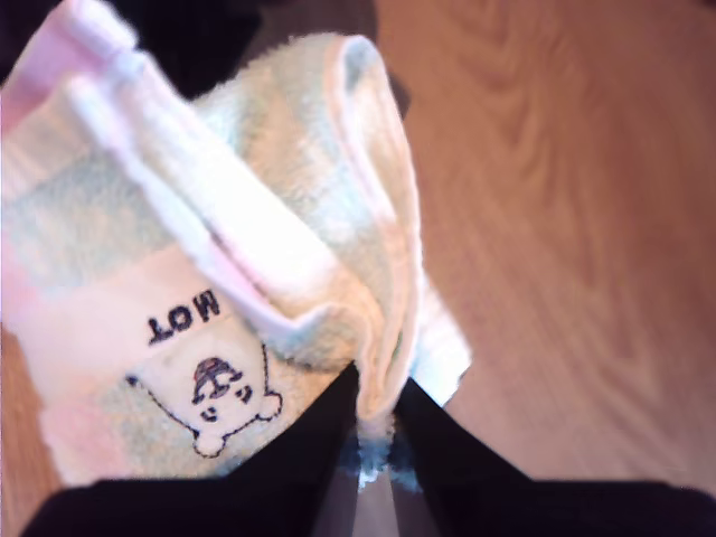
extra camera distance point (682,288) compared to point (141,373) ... 9.9 centimeters.
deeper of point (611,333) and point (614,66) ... Point (614,66).
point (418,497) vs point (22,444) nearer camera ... Point (418,497).
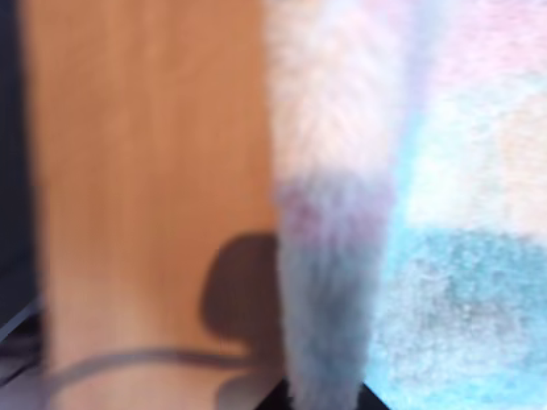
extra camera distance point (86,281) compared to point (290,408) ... 4.1 centimeters.
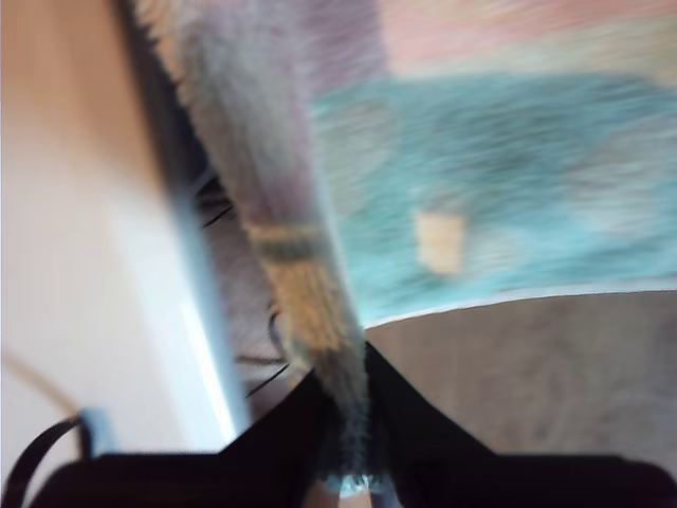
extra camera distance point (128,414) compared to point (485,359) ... 3.1 centimeters.
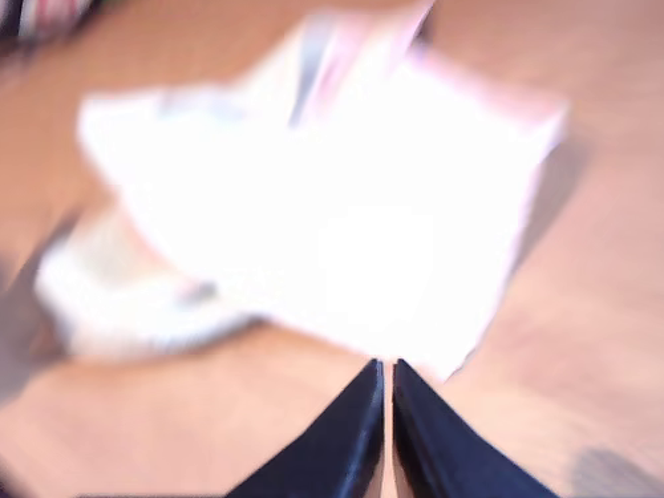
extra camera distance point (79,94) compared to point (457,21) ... 18.7 centimeters.
